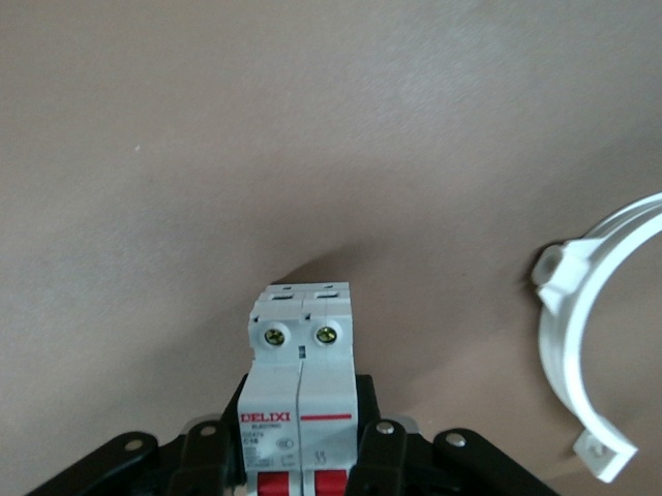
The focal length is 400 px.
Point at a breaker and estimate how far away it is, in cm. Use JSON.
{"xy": [297, 408], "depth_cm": 11.8}
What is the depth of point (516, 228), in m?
0.17
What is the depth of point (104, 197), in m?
0.17
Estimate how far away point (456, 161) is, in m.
0.16
